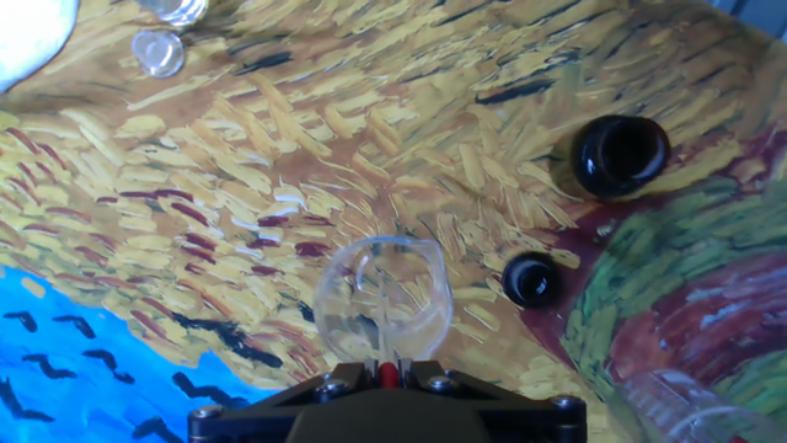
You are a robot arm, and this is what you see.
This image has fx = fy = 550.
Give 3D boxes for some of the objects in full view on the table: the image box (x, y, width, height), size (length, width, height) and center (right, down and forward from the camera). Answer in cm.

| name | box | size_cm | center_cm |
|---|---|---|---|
| dark brown glass bottle | [550, 116, 121, 83] | [4.9, 4.9, 10.1] | [14.3, -4.5, 38.7] |
| black bottle cap | [502, 252, 60, 56] | [4.2, 4.0, 2.3] | [10.7, 4.5, 43.0] |

